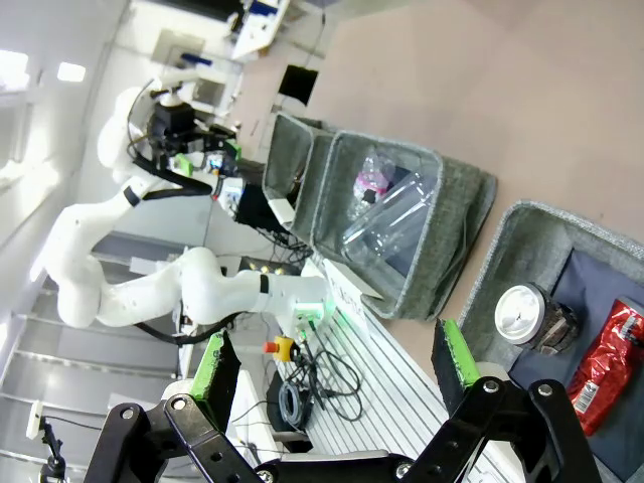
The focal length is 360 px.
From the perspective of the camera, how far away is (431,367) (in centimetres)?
48.3

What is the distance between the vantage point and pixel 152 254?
15.818 ft

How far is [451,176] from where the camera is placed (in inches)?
15.80

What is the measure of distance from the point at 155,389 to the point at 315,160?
3.293 metres

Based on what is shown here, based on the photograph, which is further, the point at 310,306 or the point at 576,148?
the point at 310,306

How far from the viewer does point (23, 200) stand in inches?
106.04

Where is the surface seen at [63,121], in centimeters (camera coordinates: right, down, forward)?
(-307.7, -152.0, 342.8)

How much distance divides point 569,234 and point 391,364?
0.506 meters

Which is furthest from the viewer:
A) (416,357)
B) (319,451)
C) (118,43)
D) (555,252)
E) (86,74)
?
(118,43)

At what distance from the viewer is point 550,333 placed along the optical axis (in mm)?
291

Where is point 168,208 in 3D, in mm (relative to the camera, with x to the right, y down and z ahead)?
(-2218, -578, 4985)

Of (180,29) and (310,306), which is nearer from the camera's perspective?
(310,306)

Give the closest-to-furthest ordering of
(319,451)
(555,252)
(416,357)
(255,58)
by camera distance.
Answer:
1. (555,252)
2. (416,357)
3. (319,451)
4. (255,58)

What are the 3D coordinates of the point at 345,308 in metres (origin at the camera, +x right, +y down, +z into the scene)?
(0.039, 0.099, 0.606)

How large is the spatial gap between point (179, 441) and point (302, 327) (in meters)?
0.951

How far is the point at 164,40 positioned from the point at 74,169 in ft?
7.737

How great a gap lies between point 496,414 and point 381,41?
0.833 meters

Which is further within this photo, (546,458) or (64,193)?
(64,193)

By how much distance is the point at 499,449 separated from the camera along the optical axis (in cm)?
28.4

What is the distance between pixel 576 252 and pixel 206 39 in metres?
5.991

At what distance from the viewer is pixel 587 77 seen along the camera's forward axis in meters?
0.320

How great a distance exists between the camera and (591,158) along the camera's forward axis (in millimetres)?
318

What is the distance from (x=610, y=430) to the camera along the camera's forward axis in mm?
242
